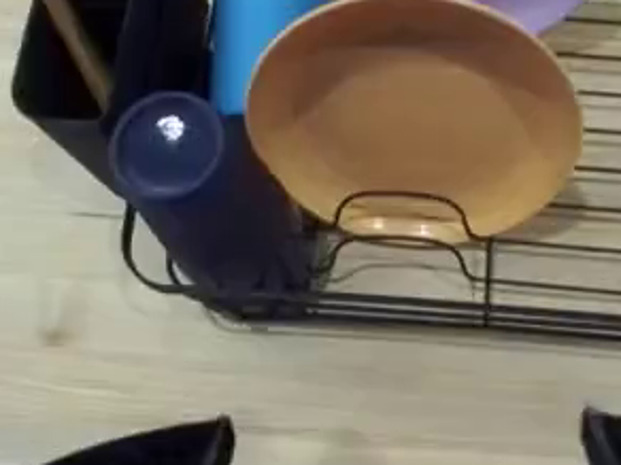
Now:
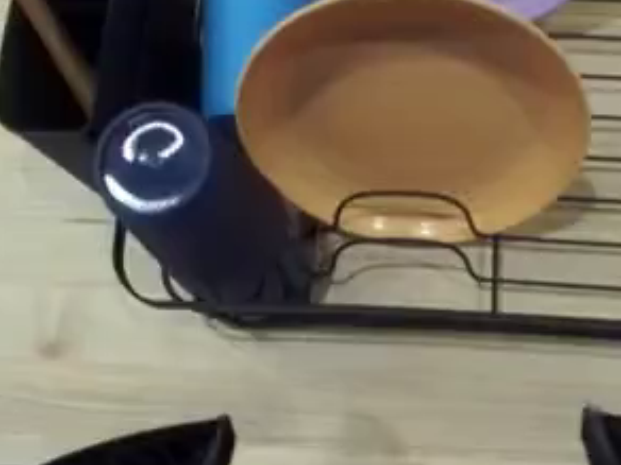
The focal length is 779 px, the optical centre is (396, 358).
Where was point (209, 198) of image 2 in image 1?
[218, 186]
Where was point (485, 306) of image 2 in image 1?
[479, 304]
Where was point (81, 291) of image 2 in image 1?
[86, 283]
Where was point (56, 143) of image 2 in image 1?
[71, 133]
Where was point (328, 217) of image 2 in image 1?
[329, 216]
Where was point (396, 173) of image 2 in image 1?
[397, 174]
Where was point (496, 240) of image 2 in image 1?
[490, 243]
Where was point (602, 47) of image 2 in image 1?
[595, 66]
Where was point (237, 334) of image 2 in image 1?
[237, 327]
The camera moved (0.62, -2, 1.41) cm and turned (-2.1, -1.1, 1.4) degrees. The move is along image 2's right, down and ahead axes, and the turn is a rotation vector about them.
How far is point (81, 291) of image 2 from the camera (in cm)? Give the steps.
Match in image 1: (86, 283)
Lens distortion: small
Without the rotation = (86, 283) rotated by (2.1, 1.1, -1.4) degrees = (100, 262)
Disparity in y = 262 - 291 = -29 px
Pixels from centre = 262 - 358 = -96 px
Depth = (focal length · move down - pixels from centre · move ahead) / disparity = (779 · (-2) - (-96) · 1.41) / (-29) = (-1558 - (-135.36)) / (-29) = -1422.64 / (-29) = 49.1 cm
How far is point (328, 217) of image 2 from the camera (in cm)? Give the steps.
Match in image 1: (329, 216)
Lens distortion: small
Without the rotation = (329, 216) rotated by (2.1, 1.1, -1.4) degrees = (340, 188)
Disparity in y = 188 - 217 = -29 px
Pixels from centre = 188 - 358 = -170 px
Depth = (focal length · move down - pixels from centre · move ahead) / disparity = (779 · (-2) - (-170) · 1.41) / (-29) = (-1558 - (-239.7)) / (-29) = -1318.3 / (-29) = 45.5 cm
